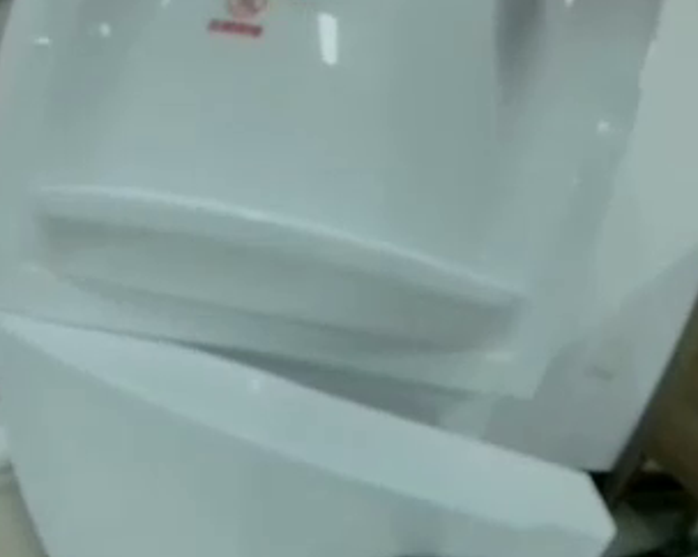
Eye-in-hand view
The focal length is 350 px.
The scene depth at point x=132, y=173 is 16.8cm.
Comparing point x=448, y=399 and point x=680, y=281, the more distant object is point x=680, y=281.
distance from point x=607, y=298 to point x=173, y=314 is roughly 66.9cm
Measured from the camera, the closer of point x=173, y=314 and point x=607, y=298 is point x=173, y=314.
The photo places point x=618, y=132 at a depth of 15.4cm.
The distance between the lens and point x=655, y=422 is 55.7cm.
